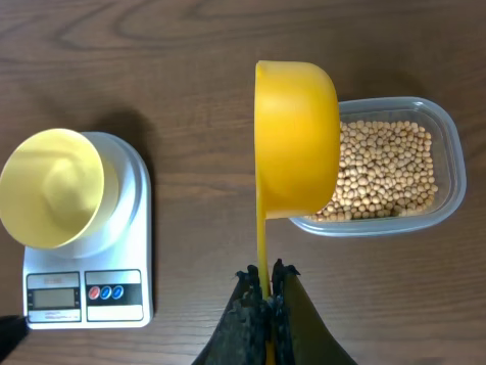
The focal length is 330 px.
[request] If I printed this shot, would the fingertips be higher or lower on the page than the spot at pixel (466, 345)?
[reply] Higher
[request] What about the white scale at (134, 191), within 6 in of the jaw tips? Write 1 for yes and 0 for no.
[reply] 0
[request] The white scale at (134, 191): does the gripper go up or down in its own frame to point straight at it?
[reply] Down
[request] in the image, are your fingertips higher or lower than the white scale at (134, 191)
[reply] Lower
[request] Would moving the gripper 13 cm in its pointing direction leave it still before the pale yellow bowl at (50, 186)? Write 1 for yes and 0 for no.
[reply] 1
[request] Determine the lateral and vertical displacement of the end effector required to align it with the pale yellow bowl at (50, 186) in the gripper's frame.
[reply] Left: 9.2 in, down: 3.5 in
